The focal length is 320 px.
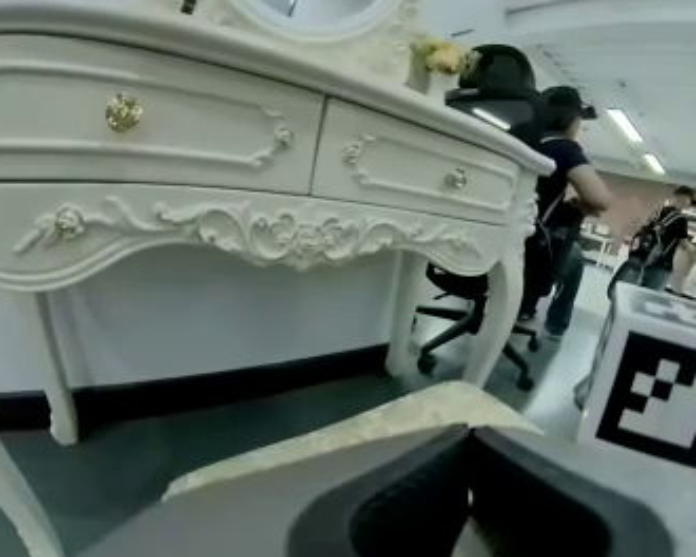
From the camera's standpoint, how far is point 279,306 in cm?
89.5

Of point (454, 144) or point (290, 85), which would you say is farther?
point (454, 144)

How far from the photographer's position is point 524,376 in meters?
1.024

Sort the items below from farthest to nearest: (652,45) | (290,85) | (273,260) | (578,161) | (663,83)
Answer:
(663,83)
(652,45)
(578,161)
(273,260)
(290,85)

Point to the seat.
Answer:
(338,442)

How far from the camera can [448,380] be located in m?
1.076

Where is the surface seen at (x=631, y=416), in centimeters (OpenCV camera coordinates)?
(10.8, 6.1, 8.8)

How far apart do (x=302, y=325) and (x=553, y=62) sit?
14.146 ft

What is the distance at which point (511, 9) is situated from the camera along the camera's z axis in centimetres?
239.6

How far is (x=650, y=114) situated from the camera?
2680 mm

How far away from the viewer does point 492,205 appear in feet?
1.618

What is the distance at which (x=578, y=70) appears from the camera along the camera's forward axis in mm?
2794

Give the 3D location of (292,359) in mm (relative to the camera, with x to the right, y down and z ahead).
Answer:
(-167, 233, 963)

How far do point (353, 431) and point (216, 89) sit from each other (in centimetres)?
35.4

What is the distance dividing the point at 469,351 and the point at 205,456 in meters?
1.008

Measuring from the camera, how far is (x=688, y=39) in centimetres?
109.5

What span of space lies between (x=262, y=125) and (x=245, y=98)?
0.034 metres
